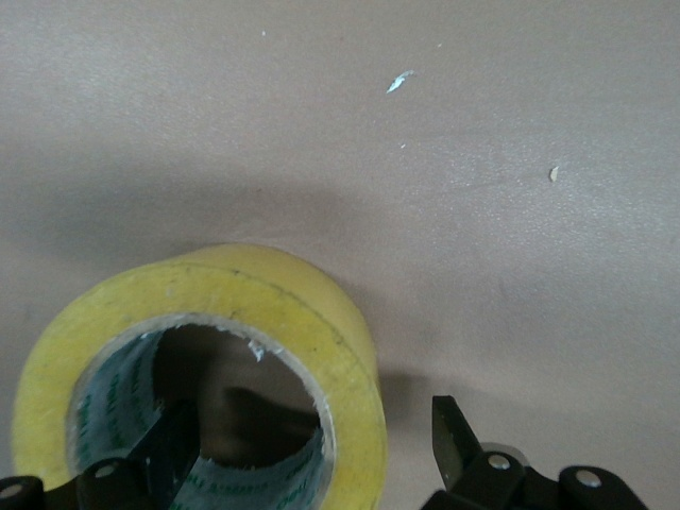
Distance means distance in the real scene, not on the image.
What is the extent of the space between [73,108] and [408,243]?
131mm

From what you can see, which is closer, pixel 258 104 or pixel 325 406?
pixel 325 406

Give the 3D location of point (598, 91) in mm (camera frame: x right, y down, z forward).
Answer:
(89, -57, 142)

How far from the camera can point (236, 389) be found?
15.9 centimetres

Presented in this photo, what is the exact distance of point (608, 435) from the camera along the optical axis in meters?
0.158

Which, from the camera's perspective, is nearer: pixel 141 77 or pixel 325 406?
pixel 325 406

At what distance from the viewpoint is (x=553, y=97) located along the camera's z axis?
14.2 centimetres

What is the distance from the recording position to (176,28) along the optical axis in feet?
0.468

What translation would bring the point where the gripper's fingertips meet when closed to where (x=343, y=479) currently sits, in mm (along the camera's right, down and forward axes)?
(11, 5, -46)

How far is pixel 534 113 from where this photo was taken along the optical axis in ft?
0.470

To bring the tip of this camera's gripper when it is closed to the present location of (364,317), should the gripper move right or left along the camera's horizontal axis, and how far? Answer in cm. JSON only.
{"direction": "right", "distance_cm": 1.9}

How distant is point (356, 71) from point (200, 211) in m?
0.075

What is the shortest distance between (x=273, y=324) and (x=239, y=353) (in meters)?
0.055

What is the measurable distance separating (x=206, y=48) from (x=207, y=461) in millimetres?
156

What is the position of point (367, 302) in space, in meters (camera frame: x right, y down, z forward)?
(0.009, 0.017, 0.153)

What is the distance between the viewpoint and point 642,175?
5.72 inches

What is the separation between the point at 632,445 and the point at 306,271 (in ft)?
0.470

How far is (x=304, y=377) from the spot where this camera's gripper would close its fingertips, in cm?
5.8

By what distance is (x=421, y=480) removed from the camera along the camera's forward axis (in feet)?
0.531

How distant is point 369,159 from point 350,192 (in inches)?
0.53

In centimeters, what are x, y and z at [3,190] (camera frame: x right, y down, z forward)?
(-12.6, -2.5, 15.2)

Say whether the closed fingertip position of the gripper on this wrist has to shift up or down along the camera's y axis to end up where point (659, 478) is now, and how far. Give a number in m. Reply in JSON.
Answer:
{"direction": "down", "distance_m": 0.027}

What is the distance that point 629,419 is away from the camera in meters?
0.157

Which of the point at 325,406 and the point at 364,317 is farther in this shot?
the point at 364,317

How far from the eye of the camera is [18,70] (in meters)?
0.146
